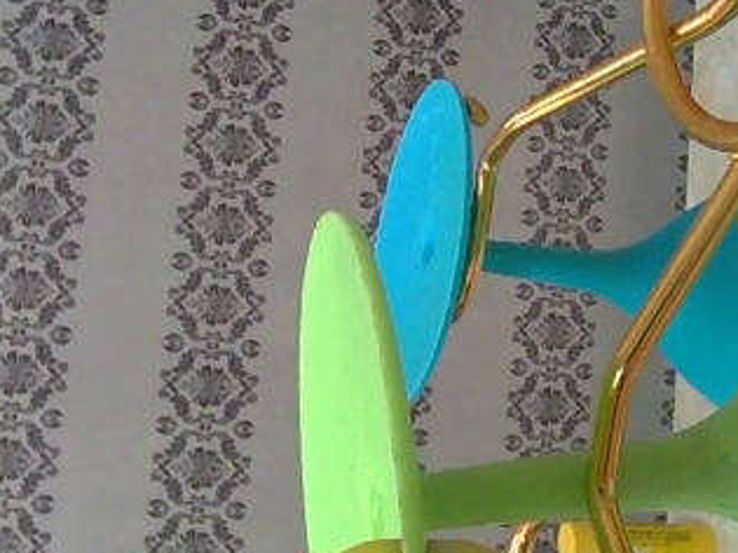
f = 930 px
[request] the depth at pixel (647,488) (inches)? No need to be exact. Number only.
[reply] 5
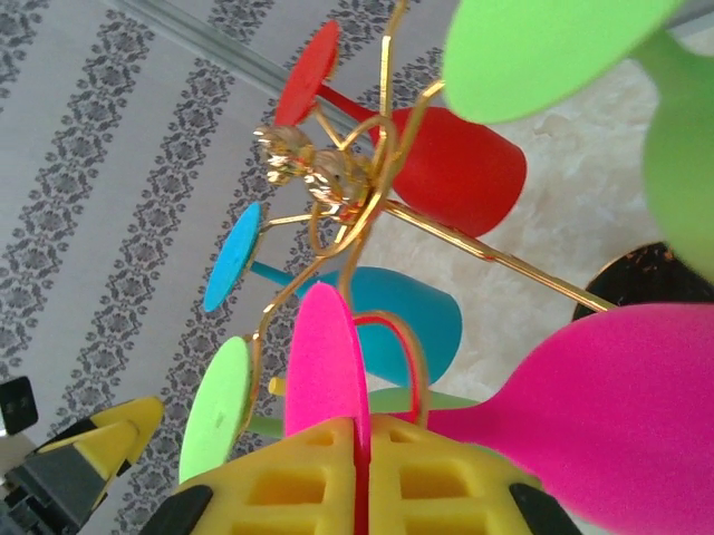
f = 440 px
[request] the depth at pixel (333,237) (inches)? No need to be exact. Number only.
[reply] 34
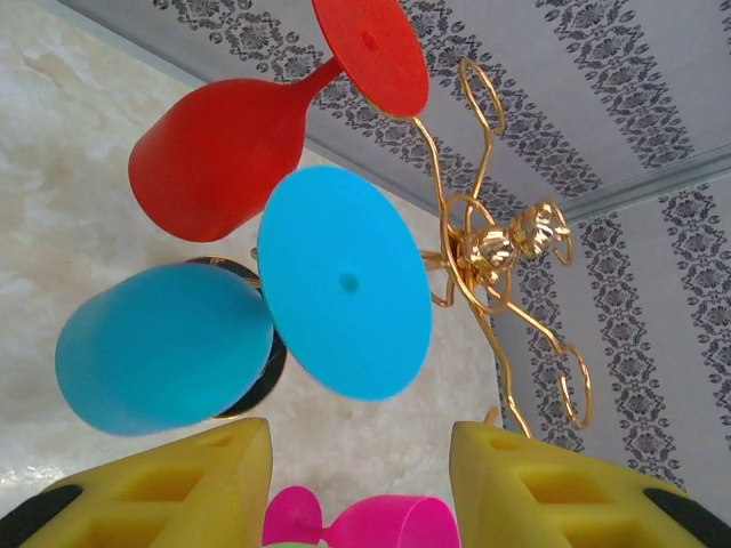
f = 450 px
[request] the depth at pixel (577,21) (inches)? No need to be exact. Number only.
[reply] 19
